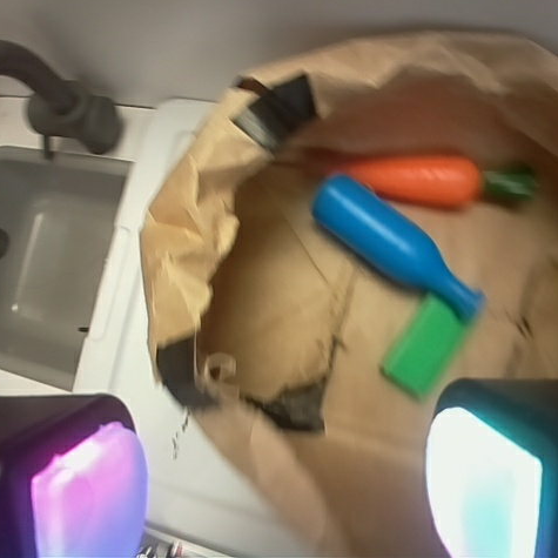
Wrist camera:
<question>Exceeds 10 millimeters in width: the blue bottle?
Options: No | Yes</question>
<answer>Yes</answer>
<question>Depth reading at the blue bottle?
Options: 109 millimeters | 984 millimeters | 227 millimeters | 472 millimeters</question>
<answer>227 millimeters</answer>
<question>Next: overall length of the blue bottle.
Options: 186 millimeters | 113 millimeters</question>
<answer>113 millimeters</answer>
